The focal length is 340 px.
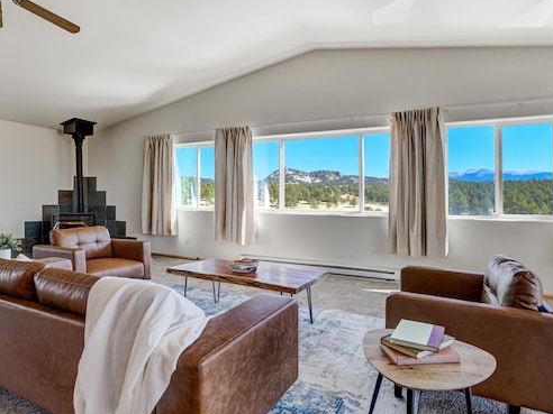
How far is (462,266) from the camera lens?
413cm

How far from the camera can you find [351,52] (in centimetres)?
457

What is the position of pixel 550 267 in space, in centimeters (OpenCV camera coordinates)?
(297, 66, 380)

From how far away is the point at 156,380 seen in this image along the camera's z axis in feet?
3.69

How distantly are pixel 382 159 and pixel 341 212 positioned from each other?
911 mm

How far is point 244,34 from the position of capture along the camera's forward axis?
13.4 feet

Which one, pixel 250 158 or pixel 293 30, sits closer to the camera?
pixel 293 30

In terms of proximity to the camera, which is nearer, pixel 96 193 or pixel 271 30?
pixel 271 30

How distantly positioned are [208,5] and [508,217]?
4009 mm

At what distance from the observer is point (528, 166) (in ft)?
12.8

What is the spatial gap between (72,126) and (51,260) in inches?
165

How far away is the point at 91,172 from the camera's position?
275 inches

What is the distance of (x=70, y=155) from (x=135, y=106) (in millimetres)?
2073

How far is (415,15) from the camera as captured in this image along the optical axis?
3.45 metres

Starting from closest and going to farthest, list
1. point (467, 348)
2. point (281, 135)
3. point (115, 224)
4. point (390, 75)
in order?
1. point (467, 348)
2. point (390, 75)
3. point (281, 135)
4. point (115, 224)

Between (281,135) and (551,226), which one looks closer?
(551,226)

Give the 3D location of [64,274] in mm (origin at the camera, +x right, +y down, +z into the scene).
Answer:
(-971, 308, 1546)

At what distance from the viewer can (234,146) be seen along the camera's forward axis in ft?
17.3

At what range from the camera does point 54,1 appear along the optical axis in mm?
3078

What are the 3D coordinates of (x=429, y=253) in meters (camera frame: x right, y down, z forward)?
(1.83, 0.55, 4.15)

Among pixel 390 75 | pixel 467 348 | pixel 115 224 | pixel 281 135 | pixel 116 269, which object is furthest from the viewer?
pixel 115 224

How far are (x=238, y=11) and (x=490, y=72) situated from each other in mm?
2875

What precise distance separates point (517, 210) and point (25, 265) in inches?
182
